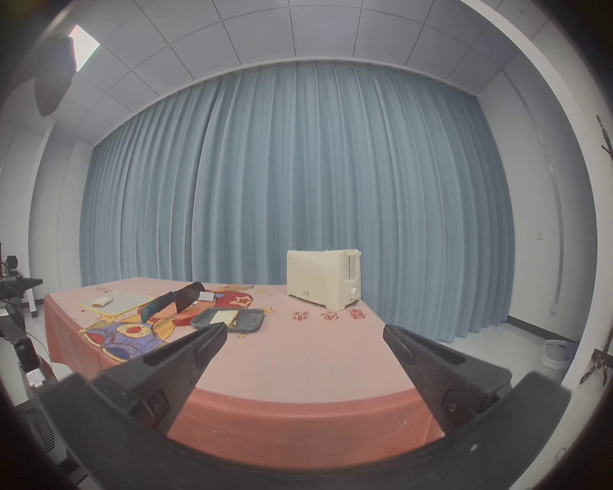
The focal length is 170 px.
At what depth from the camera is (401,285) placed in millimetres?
1145

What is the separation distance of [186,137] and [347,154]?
1.53 meters

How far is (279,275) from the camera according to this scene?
46.95 inches

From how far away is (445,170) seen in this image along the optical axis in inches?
43.80

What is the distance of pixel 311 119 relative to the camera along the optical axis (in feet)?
3.93

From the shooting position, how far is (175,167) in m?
1.25

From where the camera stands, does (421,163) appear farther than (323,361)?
Yes

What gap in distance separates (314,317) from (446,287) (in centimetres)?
138.0

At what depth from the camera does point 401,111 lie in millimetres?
1150

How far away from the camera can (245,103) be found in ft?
4.05

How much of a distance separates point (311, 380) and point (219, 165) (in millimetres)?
1493

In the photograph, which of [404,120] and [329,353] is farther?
[404,120]

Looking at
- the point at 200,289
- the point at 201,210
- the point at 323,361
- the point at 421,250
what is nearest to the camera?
the point at 323,361

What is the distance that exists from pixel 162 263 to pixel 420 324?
2.35m

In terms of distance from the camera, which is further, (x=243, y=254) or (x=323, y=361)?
(x=243, y=254)

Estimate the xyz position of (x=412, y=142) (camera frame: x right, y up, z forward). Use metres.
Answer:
(0.910, 0.877, 1.141)

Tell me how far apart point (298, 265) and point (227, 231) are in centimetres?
96.0

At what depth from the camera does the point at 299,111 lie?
3.970 ft

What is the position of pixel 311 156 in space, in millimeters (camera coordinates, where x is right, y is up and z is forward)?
(42, 679, 1187)

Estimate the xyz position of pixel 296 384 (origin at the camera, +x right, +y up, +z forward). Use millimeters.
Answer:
(-11, -178, 174)

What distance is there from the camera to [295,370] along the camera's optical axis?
0.20 m

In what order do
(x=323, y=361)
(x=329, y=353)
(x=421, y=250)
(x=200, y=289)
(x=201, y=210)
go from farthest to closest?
(x=201, y=210), (x=421, y=250), (x=200, y=289), (x=329, y=353), (x=323, y=361)

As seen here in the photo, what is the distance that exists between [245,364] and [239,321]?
150 millimetres
